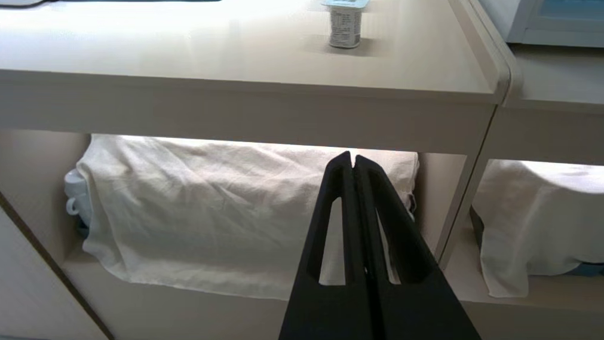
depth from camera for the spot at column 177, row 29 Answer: About 63.3 centimetres.
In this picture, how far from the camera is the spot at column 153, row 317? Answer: About 100.6 centimetres.
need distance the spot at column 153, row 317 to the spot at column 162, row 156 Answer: About 44.0 centimetres.
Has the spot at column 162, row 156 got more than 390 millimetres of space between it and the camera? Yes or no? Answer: Yes.
